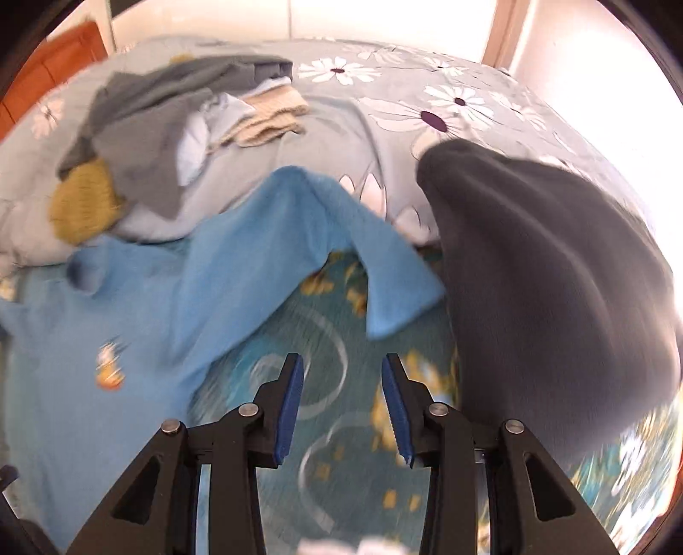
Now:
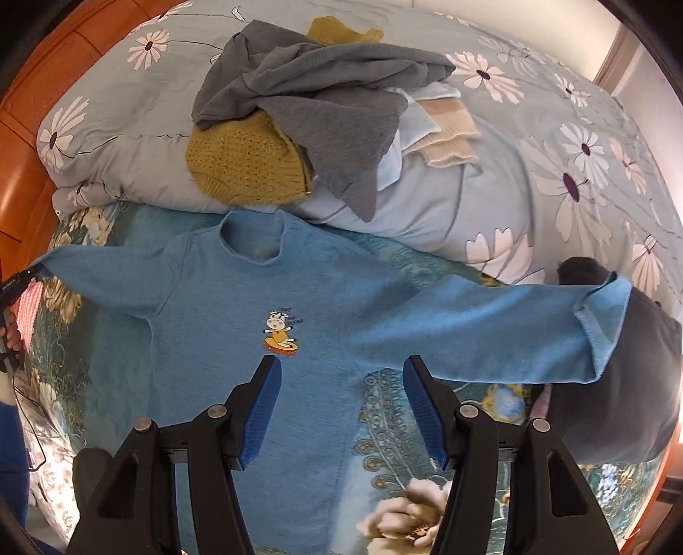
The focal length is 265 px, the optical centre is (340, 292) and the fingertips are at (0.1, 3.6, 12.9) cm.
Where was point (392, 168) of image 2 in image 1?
[192, 158]
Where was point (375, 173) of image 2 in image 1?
[171, 167]
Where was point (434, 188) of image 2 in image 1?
[246, 164]
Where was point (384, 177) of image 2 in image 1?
[185, 170]
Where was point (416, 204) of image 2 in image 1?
[224, 185]
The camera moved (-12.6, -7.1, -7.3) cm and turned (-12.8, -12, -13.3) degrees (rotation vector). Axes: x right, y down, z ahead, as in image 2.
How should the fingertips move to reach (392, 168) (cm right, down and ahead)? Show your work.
Same point in image 1: (192, 158)
Lens distortion: too large to triangulate
Depth ~ 27.1 cm
Right of the camera ~ 5.8 cm
Down from the camera ~ -14.0 cm
Offset = (right, down, depth) - fingertips = (5.8, -14.0, 27.1) - (0.1, 3.6, 12.9) = (5.7, -17.6, 14.2) cm
Between the fingers? no
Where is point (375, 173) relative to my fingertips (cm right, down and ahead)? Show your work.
Same point in image 1: (171, 167)
Lens distortion: too large to triangulate
Depth ~ 25.4 cm
Right of the camera ~ 3.6 cm
Down from the camera ~ -12.4 cm
Offset = (right, down, depth) - fingertips = (3.6, -12.4, 25.4) - (0.1, 3.6, 12.9) = (3.5, -16.0, 12.5) cm
Between the fingers? no
